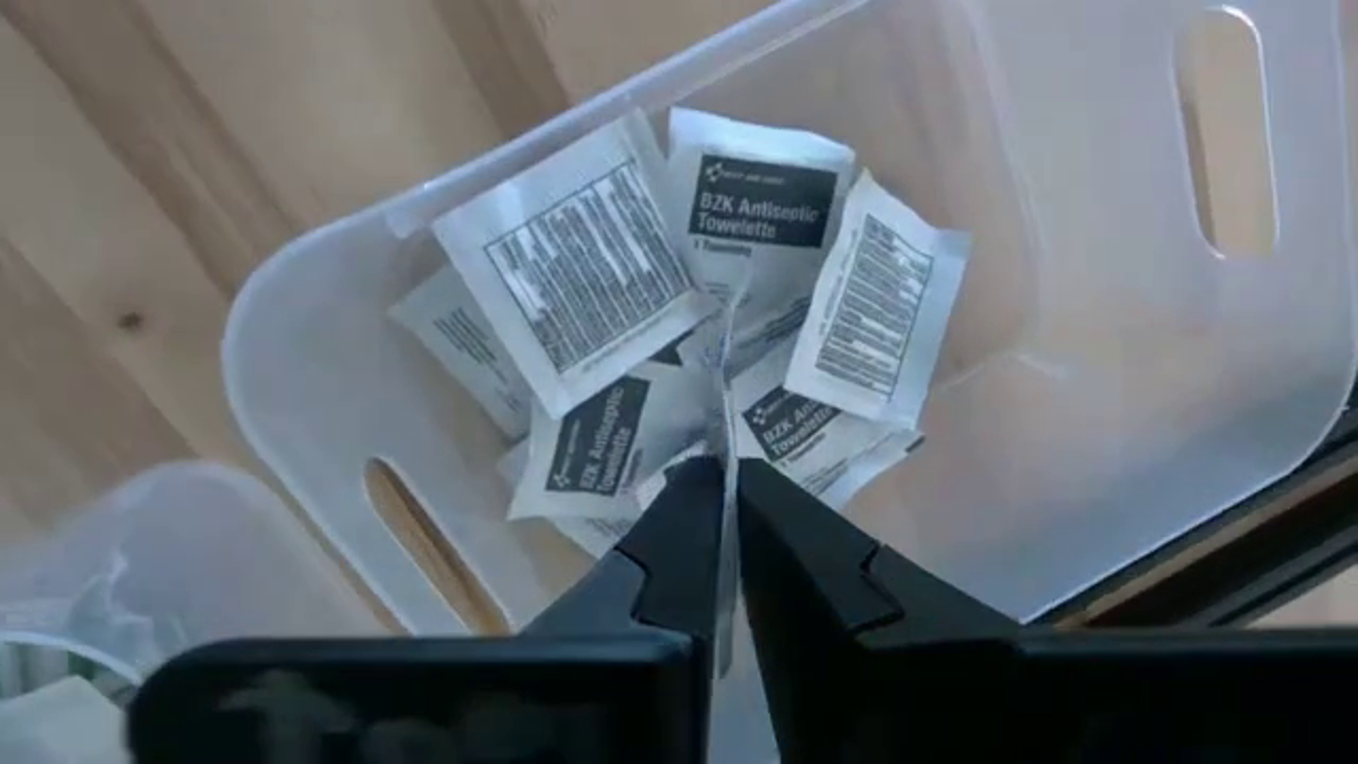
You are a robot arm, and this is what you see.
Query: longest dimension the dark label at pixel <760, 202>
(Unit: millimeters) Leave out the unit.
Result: 36
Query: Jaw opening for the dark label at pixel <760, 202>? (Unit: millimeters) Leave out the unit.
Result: 19
